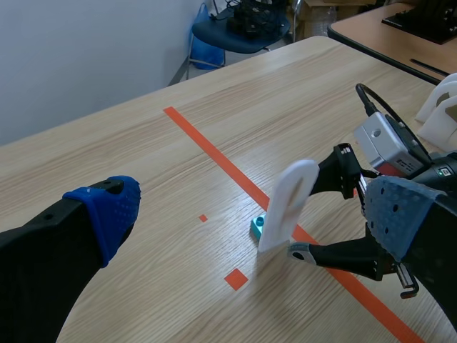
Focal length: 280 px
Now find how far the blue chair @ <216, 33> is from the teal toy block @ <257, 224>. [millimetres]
1316 millimeters
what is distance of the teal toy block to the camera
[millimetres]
345 millimeters
